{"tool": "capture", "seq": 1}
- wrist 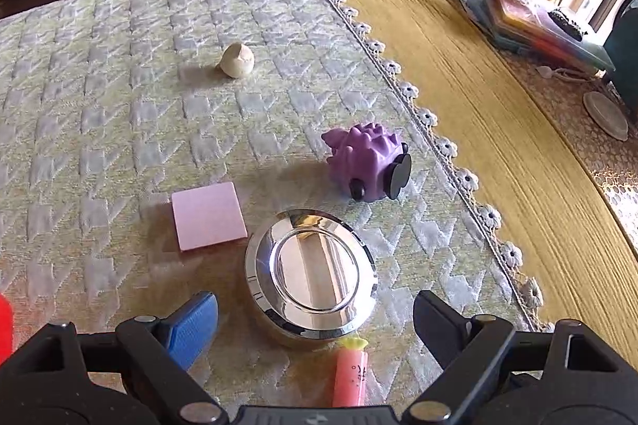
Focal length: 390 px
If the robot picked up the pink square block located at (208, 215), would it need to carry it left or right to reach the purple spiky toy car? right
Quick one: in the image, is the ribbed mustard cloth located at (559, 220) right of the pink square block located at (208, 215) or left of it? right
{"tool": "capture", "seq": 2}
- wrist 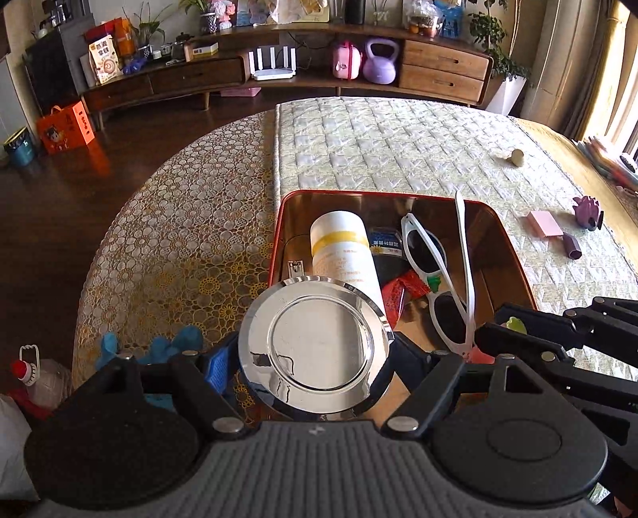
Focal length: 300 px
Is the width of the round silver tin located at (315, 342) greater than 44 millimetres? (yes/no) yes
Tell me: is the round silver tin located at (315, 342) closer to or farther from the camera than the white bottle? closer
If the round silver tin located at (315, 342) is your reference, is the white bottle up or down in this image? up
